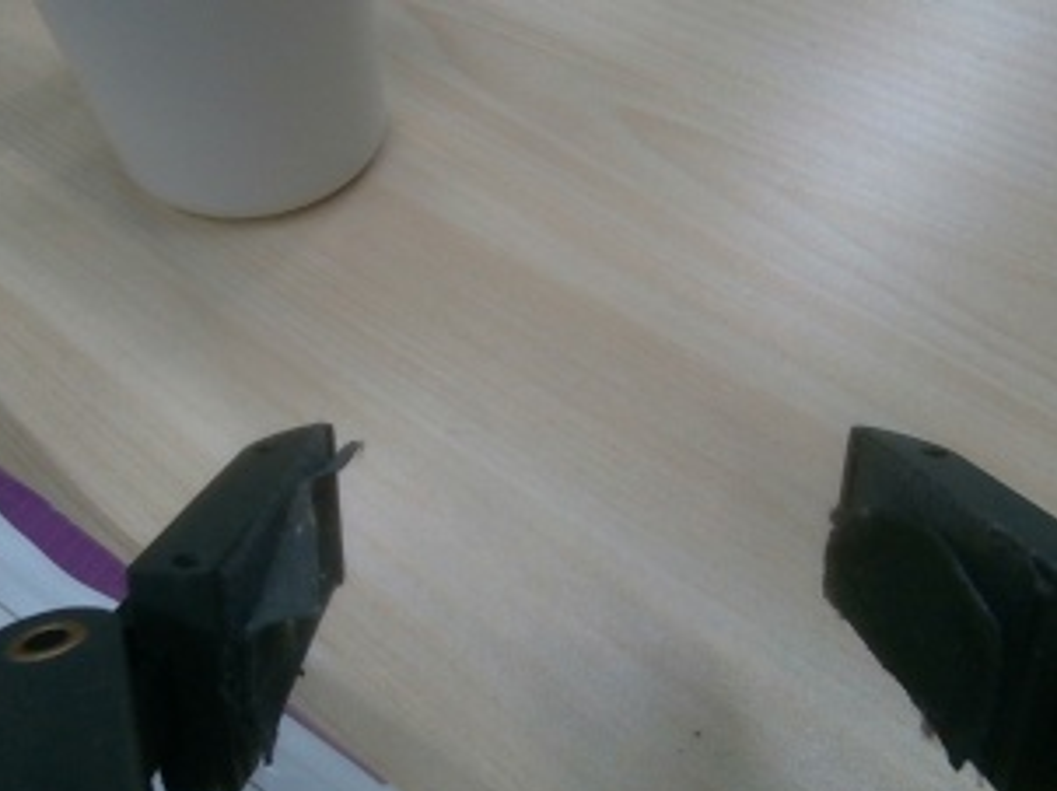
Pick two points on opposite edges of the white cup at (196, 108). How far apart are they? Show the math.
True size ≈ 6.7 cm
Edge pixels: (92, 108), (383, 108)
Apparent size = 383 - 92 = 291 px
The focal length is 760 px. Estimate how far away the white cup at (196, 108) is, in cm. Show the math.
Distance = focal length * true size / apparent size = 760 * 6.7 / 291 = 17.5 cm
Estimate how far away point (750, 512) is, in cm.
15.1
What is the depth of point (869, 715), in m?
0.131
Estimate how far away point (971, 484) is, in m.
0.079
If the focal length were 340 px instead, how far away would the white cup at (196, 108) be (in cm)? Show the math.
Distance = focal length * true size / apparent size = 340 * 6.7 / 291 = 7.8 cm
